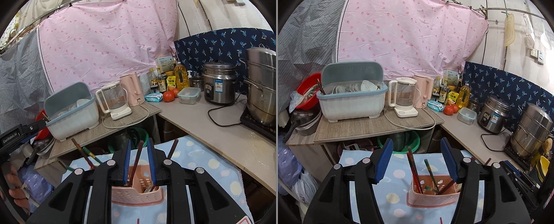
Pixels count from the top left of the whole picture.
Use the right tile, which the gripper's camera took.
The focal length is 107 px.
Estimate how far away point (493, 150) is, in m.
0.51
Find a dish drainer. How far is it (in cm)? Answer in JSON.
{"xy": [350, 103], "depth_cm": 45.3}
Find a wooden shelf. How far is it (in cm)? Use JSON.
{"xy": [374, 126], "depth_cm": 53.0}
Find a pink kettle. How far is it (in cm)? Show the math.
Location: (424, 91)
Edges: (419, 108), (423, 77)
Span in the image = √((423 − 419)² + (108 − 77)²) = 31 px
Real span ≈ 23.2 cm
Distance = focal length × real span / span in the image = 107 × 23.2 / 31 = 80.1 cm
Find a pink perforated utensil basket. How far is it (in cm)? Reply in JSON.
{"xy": [431, 198], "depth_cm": 20.8}
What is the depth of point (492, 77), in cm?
81.3
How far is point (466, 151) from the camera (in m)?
0.55
